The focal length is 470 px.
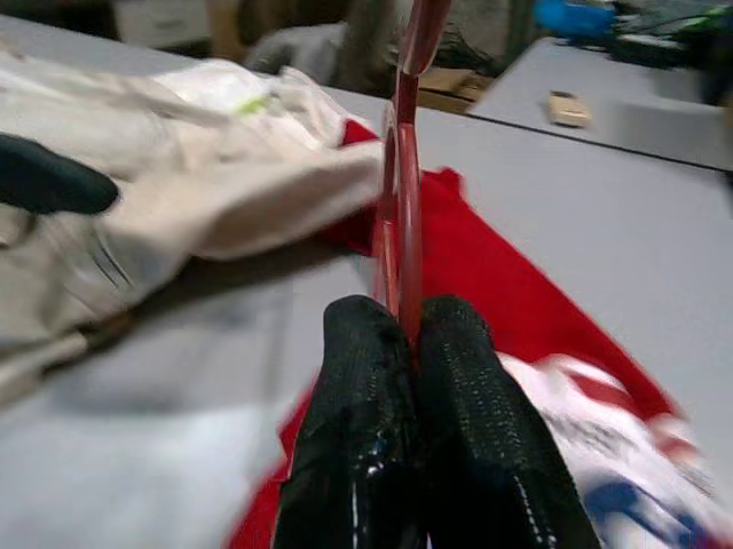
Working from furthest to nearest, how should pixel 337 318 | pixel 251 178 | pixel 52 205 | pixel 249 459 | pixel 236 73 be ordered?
pixel 236 73, pixel 251 178, pixel 249 459, pixel 52 205, pixel 337 318

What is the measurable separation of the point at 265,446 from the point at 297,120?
397 millimetres

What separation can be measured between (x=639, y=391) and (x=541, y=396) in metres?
0.094

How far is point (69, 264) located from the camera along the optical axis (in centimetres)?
23.8

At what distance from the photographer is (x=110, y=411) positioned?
239 millimetres

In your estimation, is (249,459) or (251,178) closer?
(249,459)

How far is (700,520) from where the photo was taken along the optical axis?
15.7cm

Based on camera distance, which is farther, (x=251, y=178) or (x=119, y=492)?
(x=251, y=178)

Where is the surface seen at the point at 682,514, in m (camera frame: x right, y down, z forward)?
(0.109, 0.083, 0.157)

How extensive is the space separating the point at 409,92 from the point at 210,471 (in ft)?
0.657

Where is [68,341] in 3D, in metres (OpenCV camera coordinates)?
(-0.163, 0.039, 0.256)

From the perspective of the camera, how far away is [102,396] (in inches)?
9.69

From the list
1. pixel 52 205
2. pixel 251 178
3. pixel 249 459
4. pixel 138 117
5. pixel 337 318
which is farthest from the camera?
pixel 138 117

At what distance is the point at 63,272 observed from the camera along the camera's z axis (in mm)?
241

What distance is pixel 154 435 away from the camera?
0.232m

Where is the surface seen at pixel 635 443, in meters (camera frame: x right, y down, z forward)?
(0.101, 0.064, 0.170)

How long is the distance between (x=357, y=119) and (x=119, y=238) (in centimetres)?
39.2

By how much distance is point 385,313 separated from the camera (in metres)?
0.082

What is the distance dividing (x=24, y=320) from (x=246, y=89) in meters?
0.471

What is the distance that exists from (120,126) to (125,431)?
0.241 m

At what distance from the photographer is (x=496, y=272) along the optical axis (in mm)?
299

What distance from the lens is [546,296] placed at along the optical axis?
285 millimetres

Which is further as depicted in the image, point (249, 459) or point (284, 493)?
point (249, 459)
